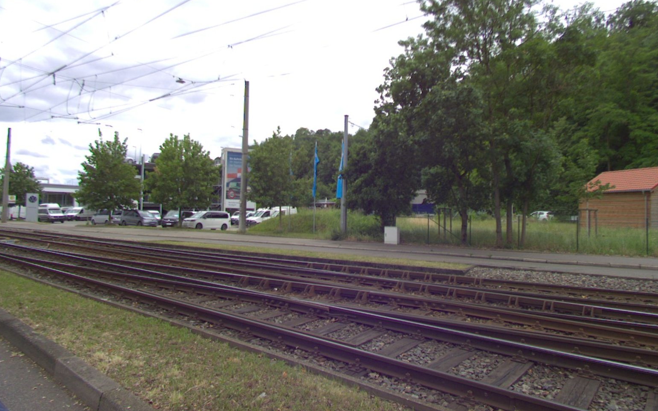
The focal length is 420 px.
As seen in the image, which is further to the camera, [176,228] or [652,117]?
[652,117]

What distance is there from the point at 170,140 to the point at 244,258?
2780cm

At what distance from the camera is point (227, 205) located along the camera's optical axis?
64594mm

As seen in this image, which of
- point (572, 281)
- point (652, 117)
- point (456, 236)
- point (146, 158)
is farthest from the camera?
point (146, 158)

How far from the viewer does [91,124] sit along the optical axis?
21166mm

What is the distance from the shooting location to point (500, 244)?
21.1m

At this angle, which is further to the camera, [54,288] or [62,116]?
[62,116]

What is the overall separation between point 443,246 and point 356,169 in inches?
279

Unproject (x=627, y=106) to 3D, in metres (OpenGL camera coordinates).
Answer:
(35.33, 11.36, -49.95)

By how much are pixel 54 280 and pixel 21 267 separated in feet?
8.41

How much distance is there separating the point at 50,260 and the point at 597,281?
15.8m

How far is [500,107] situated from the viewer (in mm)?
21117

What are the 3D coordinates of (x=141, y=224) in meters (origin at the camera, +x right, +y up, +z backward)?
(-20.29, -1.99, -46.10)

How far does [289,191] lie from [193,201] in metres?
10.6

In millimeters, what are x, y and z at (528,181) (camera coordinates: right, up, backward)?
(9650, 1152, -20504)

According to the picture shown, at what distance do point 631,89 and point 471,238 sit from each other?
140ft

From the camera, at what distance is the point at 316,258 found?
45.1ft

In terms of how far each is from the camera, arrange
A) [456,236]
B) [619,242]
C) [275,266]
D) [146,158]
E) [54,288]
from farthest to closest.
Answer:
[146,158]
[456,236]
[619,242]
[275,266]
[54,288]

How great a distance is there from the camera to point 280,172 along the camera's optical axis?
1243 inches

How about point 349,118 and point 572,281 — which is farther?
point 349,118

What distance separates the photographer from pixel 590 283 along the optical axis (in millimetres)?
9922

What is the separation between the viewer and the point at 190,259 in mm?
13544

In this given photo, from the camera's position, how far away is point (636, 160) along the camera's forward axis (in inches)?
1904
